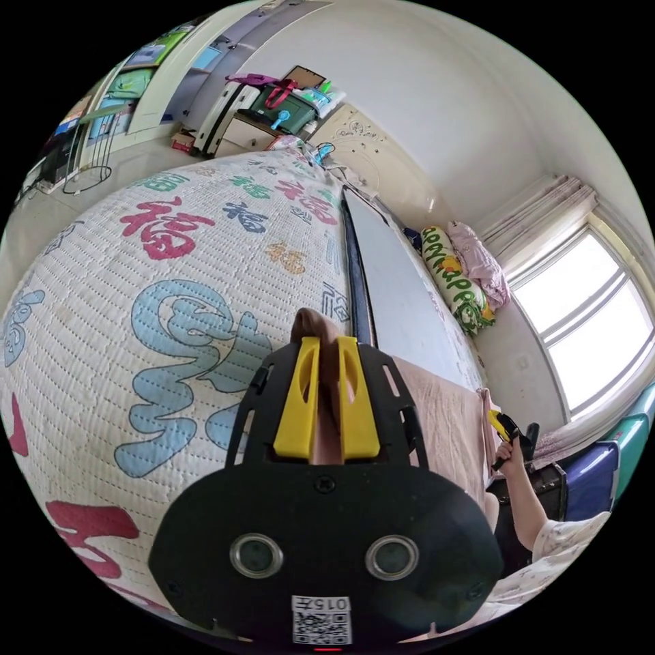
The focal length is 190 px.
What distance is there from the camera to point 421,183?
1.584 meters

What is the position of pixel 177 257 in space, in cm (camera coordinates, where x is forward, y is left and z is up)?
(17.9, 18.5, 9.4)

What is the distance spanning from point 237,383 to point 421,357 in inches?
16.18

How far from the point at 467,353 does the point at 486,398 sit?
16.73 inches

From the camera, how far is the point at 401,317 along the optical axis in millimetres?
470

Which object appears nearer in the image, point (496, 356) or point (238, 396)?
point (238, 396)

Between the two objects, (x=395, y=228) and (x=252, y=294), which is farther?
(x=395, y=228)

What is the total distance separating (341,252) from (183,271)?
1.228ft

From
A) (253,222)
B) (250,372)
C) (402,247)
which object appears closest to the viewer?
(250,372)

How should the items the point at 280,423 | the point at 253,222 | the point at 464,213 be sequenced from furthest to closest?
the point at 464,213
the point at 253,222
the point at 280,423

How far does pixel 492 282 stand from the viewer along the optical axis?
1.192 m

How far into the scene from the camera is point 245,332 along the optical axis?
20.3 centimetres

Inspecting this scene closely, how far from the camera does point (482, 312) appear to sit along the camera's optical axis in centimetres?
137.8

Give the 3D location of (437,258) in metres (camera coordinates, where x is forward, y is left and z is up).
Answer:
(1.538, -0.997, 0.700)

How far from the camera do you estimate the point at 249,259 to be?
0.253m

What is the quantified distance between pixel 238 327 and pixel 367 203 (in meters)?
1.548

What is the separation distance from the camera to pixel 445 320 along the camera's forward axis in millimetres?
944

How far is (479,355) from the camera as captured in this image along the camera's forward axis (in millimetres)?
1522

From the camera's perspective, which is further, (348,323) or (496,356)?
(496,356)

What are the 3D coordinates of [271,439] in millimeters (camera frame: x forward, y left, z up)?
(63, 21, -39)

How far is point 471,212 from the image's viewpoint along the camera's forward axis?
5.716ft

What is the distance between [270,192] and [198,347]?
0.463 metres

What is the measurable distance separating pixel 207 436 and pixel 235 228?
0.970 ft
